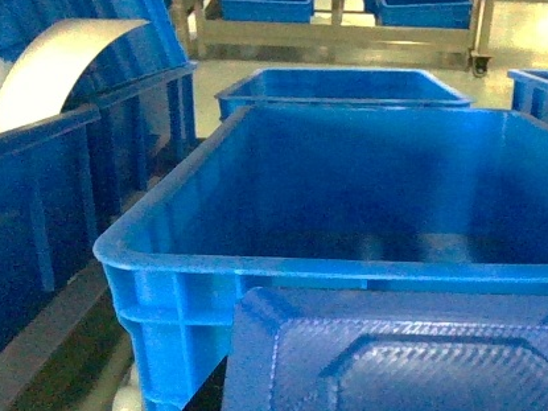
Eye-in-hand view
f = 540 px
> In this image, which is closer: the spot at x=196, y=345 or the spot at x=270, y=321?
The spot at x=270, y=321 is closer to the camera.
> Camera distance of the spot at x=95, y=292? Report lengths in inches.
Maybe 20 inches.
> what is distance of the spot at x=17, y=90 to the camera
Report lengths in inches.
That's 23 inches.
